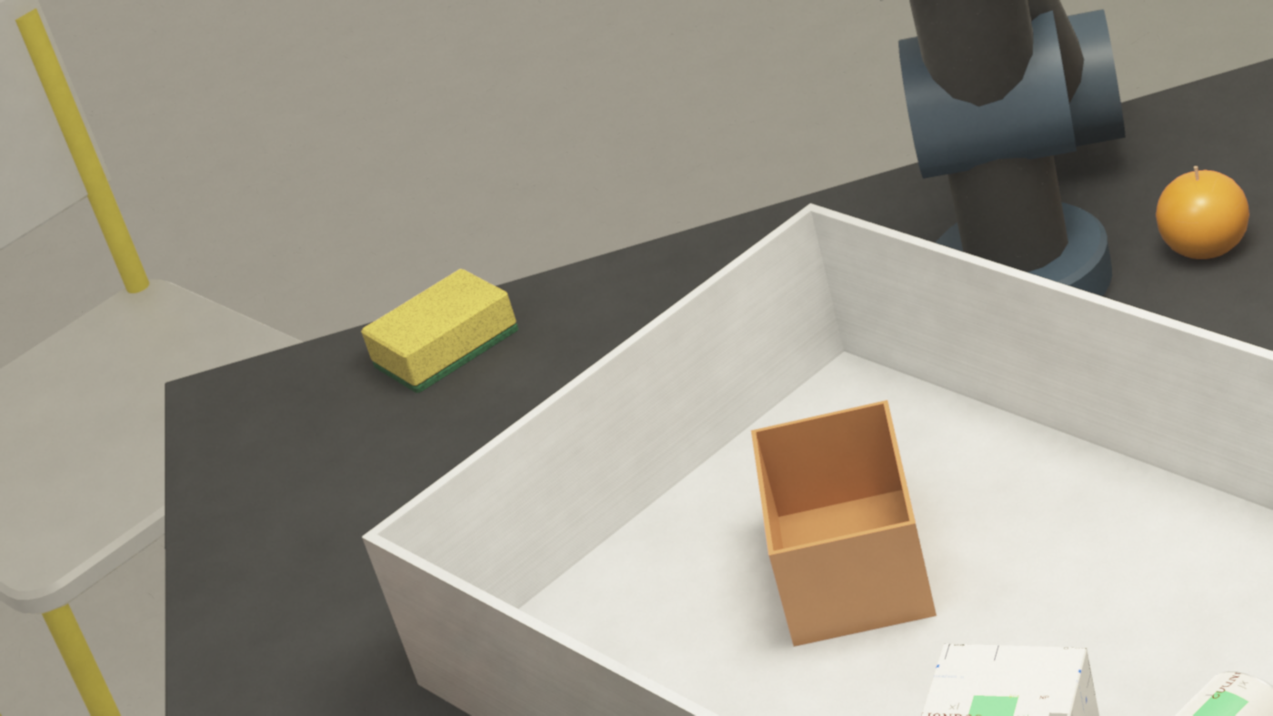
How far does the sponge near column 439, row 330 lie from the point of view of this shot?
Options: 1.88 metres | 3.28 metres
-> 1.88 metres
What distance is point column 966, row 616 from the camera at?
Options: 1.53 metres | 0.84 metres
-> 1.53 metres
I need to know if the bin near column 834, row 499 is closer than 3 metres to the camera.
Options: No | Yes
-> Yes
